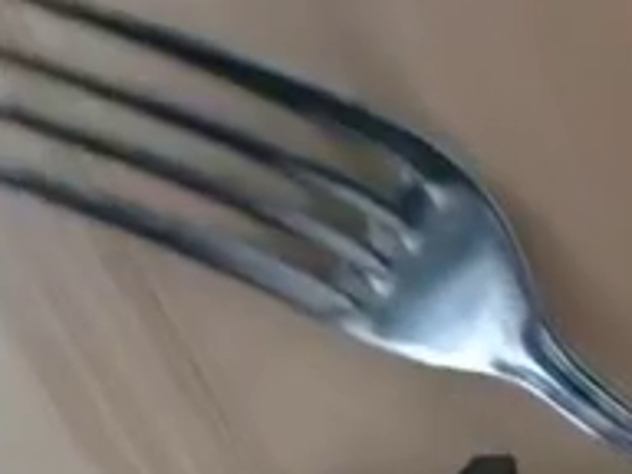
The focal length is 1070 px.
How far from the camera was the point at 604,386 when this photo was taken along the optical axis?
0.14 metres

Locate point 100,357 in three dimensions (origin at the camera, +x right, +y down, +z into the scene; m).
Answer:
(-0.029, 0.017, 0.155)

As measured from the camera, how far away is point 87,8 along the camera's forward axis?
139 mm

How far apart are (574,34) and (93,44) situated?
2.33 inches

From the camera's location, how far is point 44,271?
0.502ft

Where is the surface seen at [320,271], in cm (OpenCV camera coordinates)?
(0.1, 0.5, 14.1)

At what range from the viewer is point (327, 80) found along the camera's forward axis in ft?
0.44

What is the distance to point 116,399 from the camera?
157mm

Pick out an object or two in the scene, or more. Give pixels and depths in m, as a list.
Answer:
- blurred fork [281,205]: 0.140 m

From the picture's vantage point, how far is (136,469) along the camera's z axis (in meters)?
0.16

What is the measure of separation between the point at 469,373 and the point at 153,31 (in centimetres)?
5.8

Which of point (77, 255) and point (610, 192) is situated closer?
point (610, 192)

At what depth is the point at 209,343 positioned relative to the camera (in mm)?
150

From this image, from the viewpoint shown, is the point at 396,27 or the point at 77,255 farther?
the point at 77,255

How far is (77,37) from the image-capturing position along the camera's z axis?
0.14 m

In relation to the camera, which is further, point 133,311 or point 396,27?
point 133,311

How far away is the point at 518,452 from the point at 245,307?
42 mm
